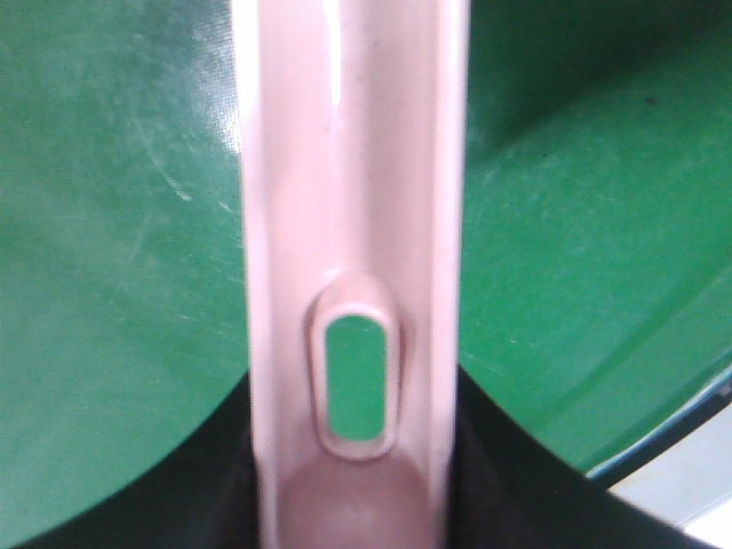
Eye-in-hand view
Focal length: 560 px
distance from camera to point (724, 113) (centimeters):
16
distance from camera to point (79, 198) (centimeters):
20
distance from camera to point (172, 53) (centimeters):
17
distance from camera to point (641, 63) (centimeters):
16
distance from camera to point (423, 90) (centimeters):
10
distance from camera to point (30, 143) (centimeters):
19
